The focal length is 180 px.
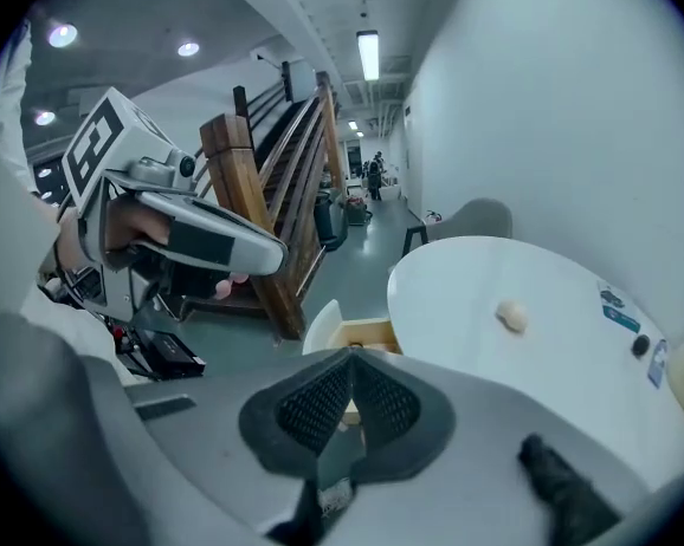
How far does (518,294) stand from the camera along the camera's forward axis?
0.827ft

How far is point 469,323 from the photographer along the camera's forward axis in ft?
0.794

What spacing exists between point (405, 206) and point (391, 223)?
1218 mm

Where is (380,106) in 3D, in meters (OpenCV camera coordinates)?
(0.808, -3.716, 2.985)

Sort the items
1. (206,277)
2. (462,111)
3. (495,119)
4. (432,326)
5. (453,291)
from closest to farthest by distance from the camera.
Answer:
1. (206,277)
2. (432,326)
3. (453,291)
4. (495,119)
5. (462,111)

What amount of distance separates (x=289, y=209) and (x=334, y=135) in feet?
5.697

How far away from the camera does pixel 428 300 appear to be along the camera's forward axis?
30.2 centimetres

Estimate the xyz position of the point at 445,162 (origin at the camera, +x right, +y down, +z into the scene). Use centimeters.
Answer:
(93.8, -100.6, 129.6)

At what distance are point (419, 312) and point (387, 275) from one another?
141.2 centimetres

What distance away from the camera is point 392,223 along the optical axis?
2810 millimetres

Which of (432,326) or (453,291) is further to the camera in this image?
(453,291)

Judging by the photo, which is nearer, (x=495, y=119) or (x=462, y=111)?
(x=495, y=119)

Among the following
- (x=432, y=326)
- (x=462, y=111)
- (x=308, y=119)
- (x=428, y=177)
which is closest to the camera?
(x=432, y=326)

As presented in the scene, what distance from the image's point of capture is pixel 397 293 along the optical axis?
33.4 centimetres

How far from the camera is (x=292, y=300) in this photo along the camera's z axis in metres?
1.111

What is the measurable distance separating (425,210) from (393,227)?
1.927 ft

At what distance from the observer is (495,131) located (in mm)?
558

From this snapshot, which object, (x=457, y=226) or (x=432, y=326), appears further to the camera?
(x=457, y=226)

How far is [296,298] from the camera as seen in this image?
1.155 meters

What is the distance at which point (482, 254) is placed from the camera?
1.253 ft

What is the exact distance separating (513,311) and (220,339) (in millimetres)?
1718

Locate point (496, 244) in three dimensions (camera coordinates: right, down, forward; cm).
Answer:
(44.7, -7.8, 40.8)

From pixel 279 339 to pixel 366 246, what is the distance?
5.043ft
